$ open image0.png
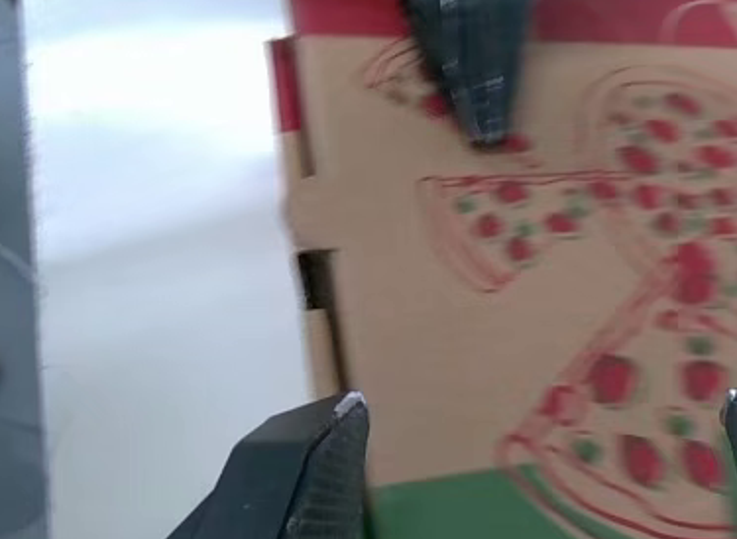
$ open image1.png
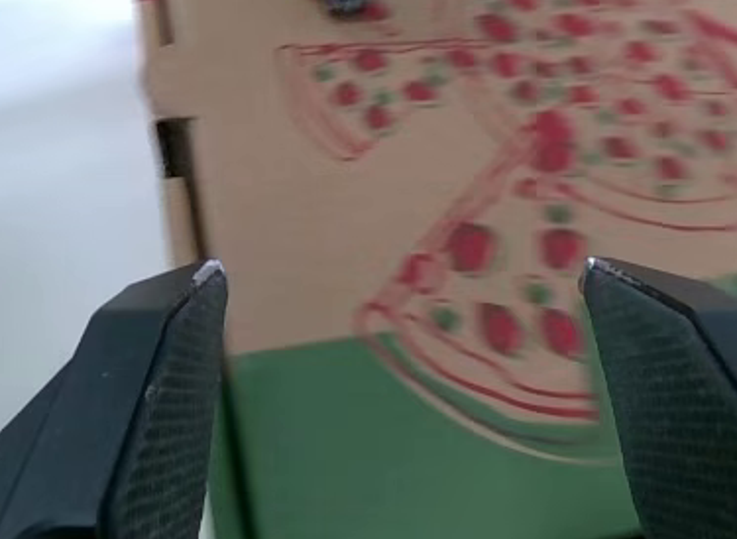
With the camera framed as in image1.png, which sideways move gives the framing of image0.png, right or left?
Left.
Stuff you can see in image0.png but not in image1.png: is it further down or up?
Up.
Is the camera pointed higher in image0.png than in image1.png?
Yes.
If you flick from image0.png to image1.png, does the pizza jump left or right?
Left.
